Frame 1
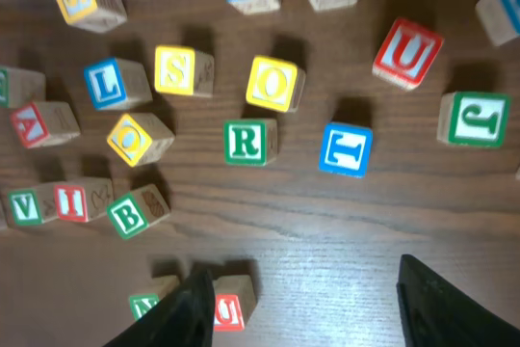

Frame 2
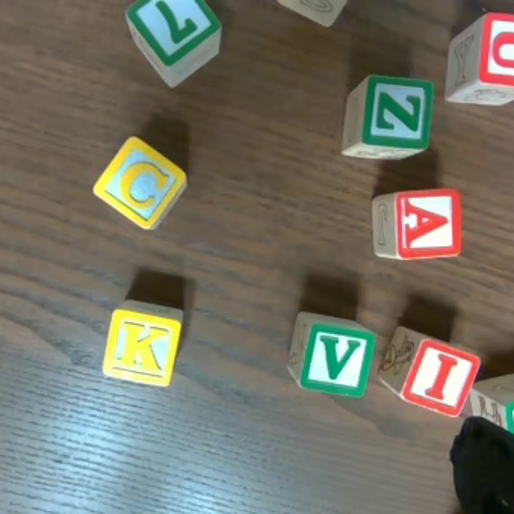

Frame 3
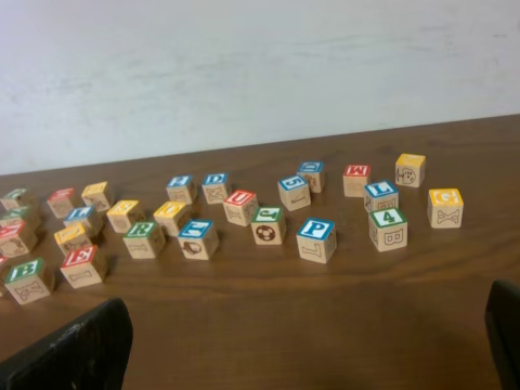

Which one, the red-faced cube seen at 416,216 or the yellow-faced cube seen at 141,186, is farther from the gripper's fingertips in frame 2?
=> red-faced cube
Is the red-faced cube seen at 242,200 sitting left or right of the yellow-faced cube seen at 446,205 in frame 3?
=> left
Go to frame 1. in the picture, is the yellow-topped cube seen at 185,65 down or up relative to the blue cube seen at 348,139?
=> up
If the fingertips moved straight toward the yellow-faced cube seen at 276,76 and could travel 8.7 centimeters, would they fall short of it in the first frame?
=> Yes.
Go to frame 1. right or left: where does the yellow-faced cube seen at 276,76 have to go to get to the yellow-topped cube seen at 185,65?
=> left
